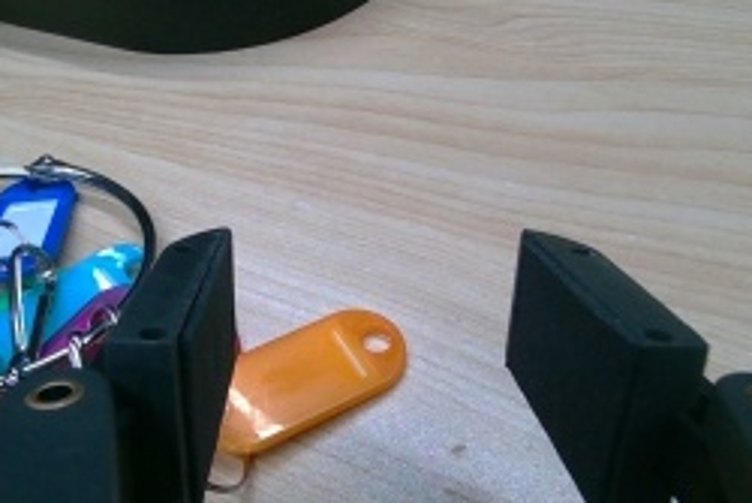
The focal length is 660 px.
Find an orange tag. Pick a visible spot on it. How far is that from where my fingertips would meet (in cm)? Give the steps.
Where the fingertips would meet: pixel (372, 297), depth: about 11.2 cm
Orange tag: pixel (308, 374), depth: about 13.7 cm
Forward = object depth - fingertip depth = 13.7 - 11.2 = 2.5 cm
Right of the fingertips: about -1.1 cm
Down from the fingertips: about 1.8 cm
Straight-line distance = sqrt(forward^2 + right^2 + down^2) = sqrt(2.5^2 + (-1.1)^2 + 1.8^2) = 3.3 cm
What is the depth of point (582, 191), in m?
0.172
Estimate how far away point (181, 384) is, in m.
0.073
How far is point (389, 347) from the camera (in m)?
0.142
